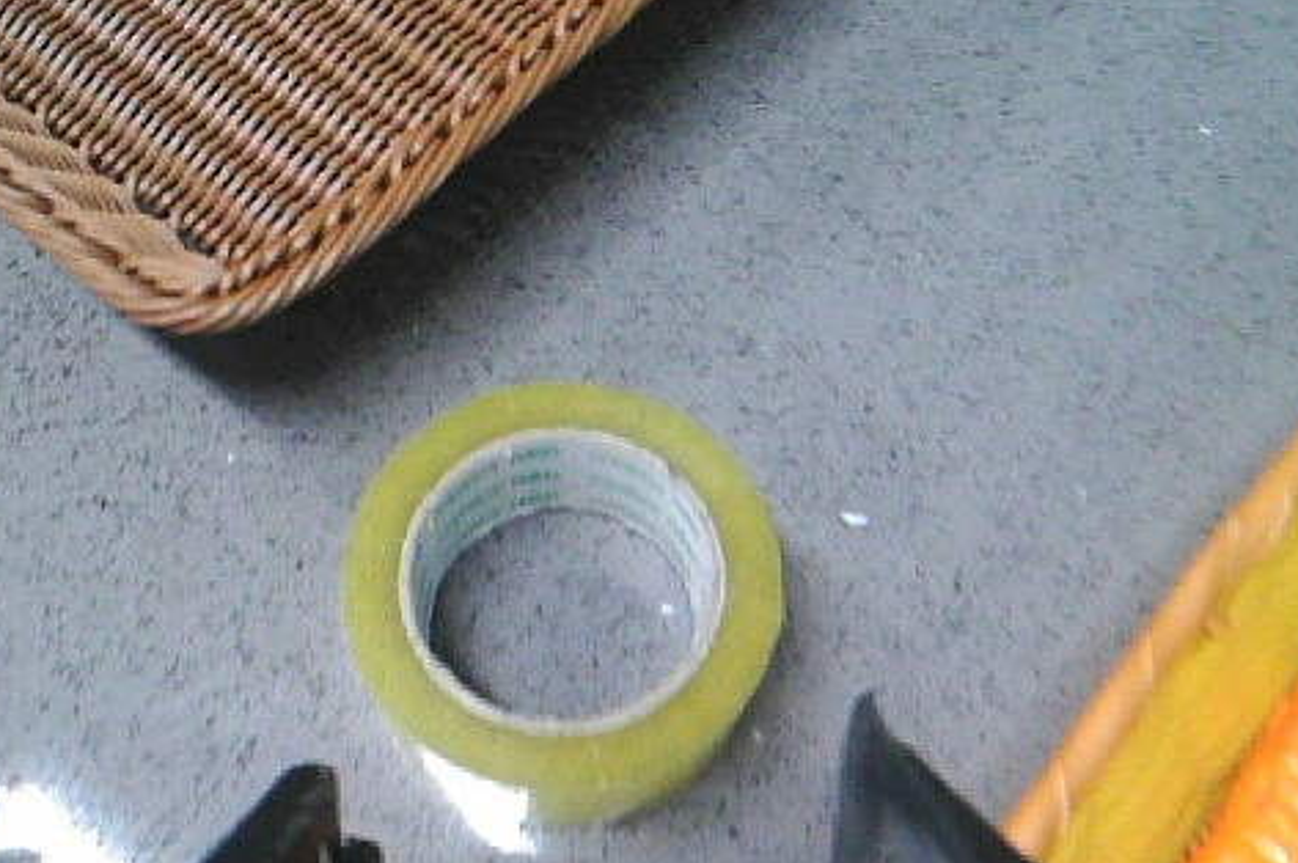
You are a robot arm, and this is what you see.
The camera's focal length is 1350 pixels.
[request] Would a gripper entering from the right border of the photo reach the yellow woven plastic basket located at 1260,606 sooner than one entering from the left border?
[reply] Yes
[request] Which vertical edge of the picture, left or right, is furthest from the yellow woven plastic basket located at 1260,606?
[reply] Left
